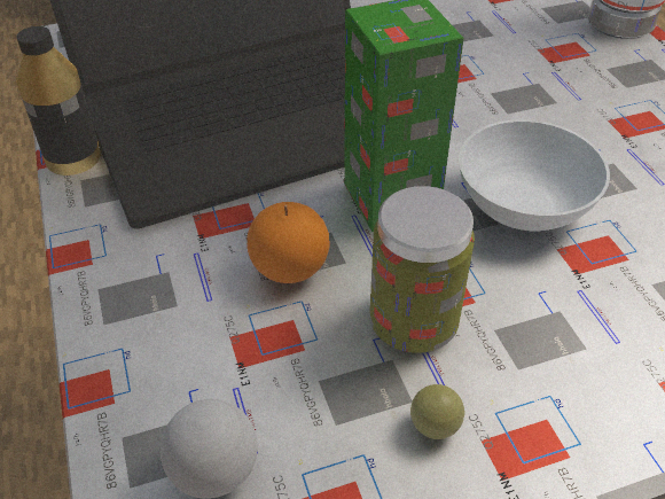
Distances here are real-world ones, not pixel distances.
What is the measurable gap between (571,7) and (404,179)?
1.617 ft

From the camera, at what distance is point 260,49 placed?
0.916m

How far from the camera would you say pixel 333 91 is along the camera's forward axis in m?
0.858

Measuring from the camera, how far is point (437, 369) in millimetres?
608

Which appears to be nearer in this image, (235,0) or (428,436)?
(428,436)

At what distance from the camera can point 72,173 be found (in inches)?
30.56

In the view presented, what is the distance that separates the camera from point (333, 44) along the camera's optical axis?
92.7 cm

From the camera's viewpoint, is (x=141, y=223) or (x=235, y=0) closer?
(x=141, y=223)

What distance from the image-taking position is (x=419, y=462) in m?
0.552

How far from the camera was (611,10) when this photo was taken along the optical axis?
93.7cm

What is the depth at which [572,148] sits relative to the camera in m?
0.741

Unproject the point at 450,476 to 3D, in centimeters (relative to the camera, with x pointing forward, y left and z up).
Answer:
(54.4, -8.5, -16.4)

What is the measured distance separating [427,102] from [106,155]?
35.0cm

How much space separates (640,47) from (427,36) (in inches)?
18.57

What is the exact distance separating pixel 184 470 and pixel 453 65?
372 mm

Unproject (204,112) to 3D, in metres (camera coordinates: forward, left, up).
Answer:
(0.829, 0.141, 0.151)

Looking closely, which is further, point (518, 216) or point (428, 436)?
point (518, 216)
